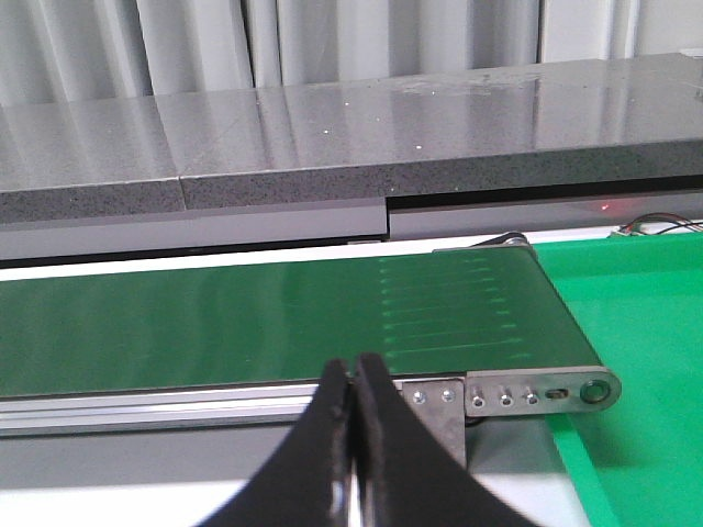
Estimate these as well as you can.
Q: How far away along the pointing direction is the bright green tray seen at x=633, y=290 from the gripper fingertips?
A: ~335 millimetres.
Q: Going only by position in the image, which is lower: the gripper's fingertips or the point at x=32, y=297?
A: The gripper's fingertips.
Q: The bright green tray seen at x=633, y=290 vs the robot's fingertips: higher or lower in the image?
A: Higher.
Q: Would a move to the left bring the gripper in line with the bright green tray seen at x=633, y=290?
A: Nope.
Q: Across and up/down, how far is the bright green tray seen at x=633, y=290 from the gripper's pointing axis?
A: 242 millimetres to the right and 127 millimetres down.
